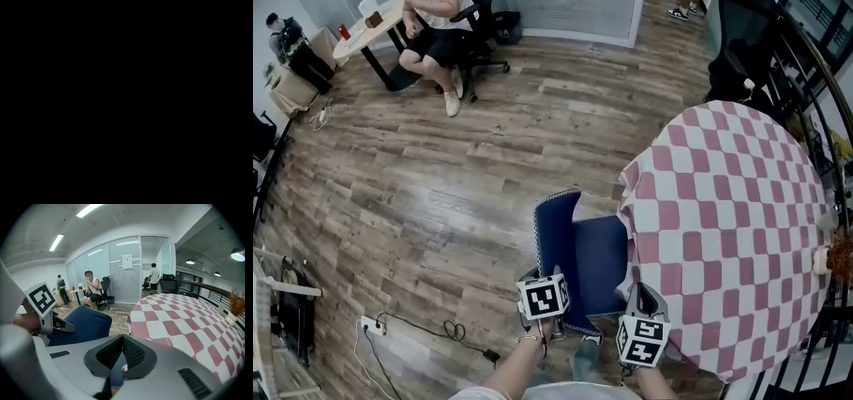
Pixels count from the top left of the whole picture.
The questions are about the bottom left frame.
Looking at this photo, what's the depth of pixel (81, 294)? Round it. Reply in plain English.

Its depth is about 294cm.

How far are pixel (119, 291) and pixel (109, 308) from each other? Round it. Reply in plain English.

Around 72cm, point to point.

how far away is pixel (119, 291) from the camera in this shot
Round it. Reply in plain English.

It's about 224cm away.

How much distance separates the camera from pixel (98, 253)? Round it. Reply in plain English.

Roughly 189cm from the viewpoint.

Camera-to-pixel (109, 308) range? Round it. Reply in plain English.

It's 200cm away.

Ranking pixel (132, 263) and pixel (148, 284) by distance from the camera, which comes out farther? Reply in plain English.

Pixel (148, 284) is more distant.

